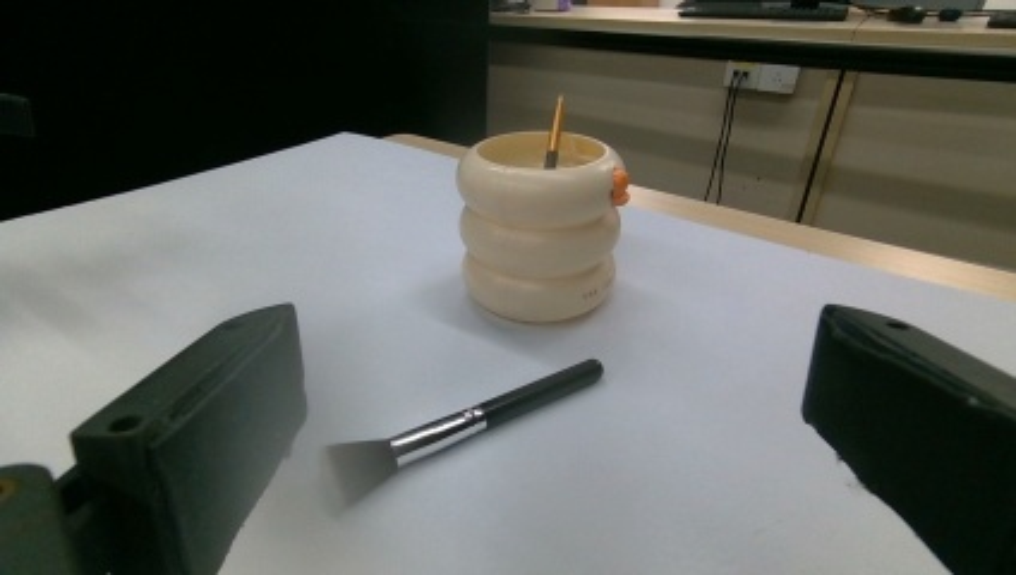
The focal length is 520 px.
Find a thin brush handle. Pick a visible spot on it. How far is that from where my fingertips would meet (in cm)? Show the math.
Where the fingertips would meet: at (548, 325), depth ≈ 11.2 cm
Thin brush handle: at (427, 437), depth ≈ 23.5 cm
Forward = object depth - fingertip depth = 23.5 - 11.2 = 12.3 cm
Right of the fingertips ≈ -4.4 cm
Down from the fingertips ≈ 5.9 cm
Total distance = √(forward² + right² + down²) = √(12.3² + (-4.4)² + 5.9²) = 14.3 cm
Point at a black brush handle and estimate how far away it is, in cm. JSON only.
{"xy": [516, 401], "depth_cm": 25.5}
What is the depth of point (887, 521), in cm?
20.7
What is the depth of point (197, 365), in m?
0.069
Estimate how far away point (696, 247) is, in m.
0.413
